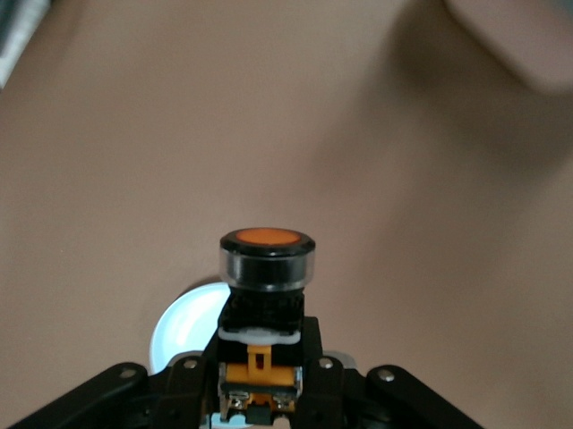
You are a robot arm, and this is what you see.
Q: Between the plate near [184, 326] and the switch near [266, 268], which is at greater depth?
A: plate
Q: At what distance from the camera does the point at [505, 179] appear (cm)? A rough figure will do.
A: 40
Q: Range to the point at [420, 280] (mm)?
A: 414
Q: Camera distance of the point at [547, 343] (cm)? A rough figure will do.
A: 42
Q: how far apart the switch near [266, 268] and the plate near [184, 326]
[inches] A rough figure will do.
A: 14
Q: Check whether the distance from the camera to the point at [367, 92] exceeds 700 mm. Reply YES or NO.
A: NO
